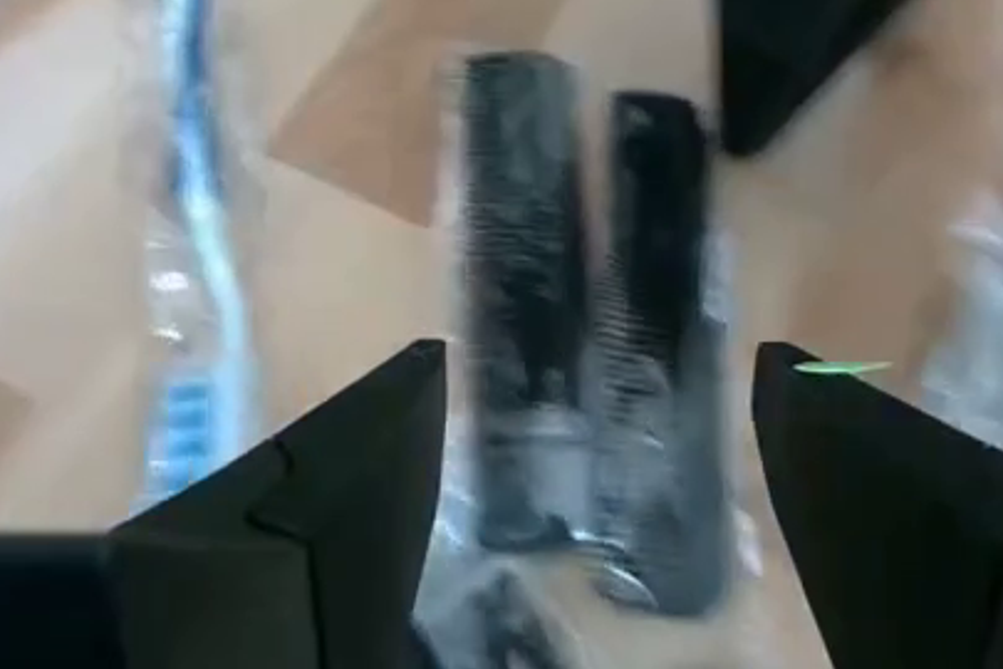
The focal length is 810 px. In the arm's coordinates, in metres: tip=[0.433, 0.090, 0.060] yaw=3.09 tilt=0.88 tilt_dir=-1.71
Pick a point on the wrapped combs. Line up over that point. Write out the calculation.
Wrapped combs: at (575, 323)
Going straight down, the gripper lands at: (536, 487)
Offset right in the image ≈ 0.009 m
Offset up in the image ≈ 0.039 m
Image right, in the arm's axes = (cos(yaw), sin(yaw)) = (cos(3.09), sin(3.09)) = (-0.999, 0.052)
Image up, in the arm's axes = (-sin(yaw), cos(yaw)) = (-0.052, -0.999)
Move = offset right · image right + offset up · image up = 0.009 · (-0.999, 0.052) + 0.039 · (-0.052, -0.999) = (-0.011, -0.038) m
New position = tip + move = (0.433, 0.090) + (-0.011, -0.038) = (0.422, 0.052) m
Distance to move = √((-0.011)² + (-0.038)²) = 0.040 m
Lined up to begin with (within 0.02 m)? 0.040 ≥ 0.02, so no
